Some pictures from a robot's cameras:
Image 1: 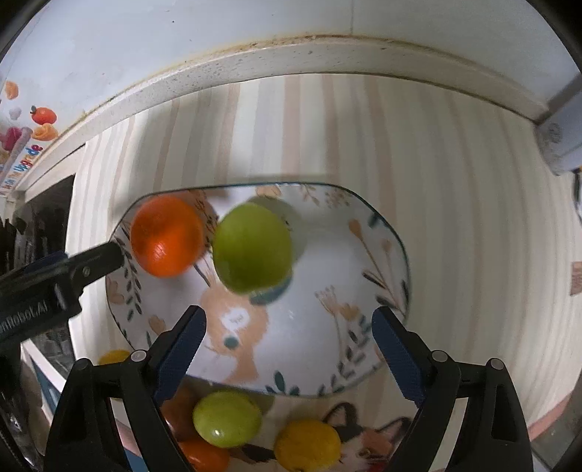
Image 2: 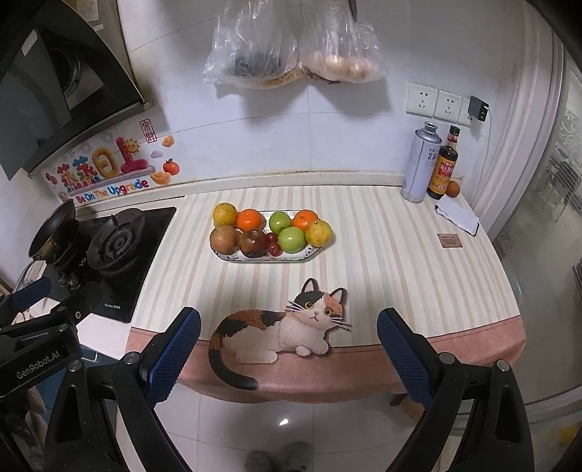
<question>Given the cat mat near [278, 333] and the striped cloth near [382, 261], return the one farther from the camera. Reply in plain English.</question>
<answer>I'd go with the striped cloth.</answer>
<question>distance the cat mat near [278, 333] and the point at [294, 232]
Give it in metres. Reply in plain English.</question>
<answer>That's roughly 0.214 meters.</answer>
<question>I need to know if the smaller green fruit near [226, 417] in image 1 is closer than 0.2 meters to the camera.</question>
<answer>Yes</answer>
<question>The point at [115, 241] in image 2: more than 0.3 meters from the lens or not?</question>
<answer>Yes</answer>
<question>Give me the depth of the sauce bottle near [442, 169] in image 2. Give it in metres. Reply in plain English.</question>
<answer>0.548 meters from the camera.</answer>
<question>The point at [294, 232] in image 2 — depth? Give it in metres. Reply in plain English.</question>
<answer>0.494 meters from the camera.</answer>
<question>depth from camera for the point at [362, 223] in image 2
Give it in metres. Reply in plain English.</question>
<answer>Depth: 0.579 meters.</answer>
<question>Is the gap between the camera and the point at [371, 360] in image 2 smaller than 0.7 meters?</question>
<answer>Yes</answer>
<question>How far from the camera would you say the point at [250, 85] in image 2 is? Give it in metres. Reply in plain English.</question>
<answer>Close to 0.433 meters.</answer>
